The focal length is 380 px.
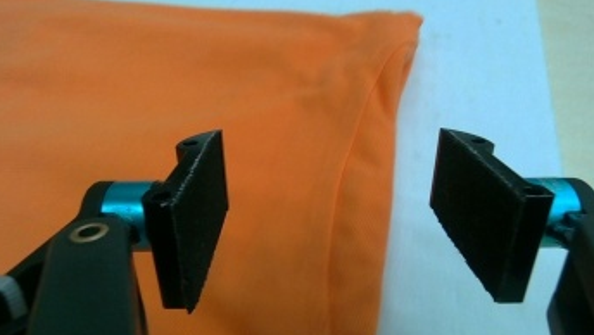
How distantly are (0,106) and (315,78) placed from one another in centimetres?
16.8

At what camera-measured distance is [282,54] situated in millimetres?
204

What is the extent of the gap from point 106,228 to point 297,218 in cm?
8.9

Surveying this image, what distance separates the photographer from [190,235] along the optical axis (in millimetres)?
83

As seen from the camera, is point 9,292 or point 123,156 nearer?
point 9,292

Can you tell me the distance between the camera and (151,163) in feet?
0.568

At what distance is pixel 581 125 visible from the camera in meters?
0.207

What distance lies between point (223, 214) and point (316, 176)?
0.057m

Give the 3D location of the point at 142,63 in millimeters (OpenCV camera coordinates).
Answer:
(-87, -59, 214)

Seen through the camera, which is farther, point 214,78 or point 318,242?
point 214,78

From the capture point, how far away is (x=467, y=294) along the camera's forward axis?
0.136 meters

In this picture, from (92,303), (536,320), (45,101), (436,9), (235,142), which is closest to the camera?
(92,303)

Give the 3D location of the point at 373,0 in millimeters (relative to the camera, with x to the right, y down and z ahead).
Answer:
(51, -111, 252)

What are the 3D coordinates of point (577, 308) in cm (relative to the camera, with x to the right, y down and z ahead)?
(5.1, 2.6, 6.7)

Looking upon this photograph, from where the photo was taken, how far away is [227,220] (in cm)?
15.4

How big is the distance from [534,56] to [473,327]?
16.5 cm

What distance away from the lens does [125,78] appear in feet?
0.683

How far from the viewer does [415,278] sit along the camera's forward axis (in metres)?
0.140

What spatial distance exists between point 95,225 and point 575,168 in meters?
0.216

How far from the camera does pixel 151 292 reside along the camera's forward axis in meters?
0.134

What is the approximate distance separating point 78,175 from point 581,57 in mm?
301

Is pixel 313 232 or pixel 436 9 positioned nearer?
pixel 313 232

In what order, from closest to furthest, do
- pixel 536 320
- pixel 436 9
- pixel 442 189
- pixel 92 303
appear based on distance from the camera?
pixel 92 303, pixel 442 189, pixel 536 320, pixel 436 9
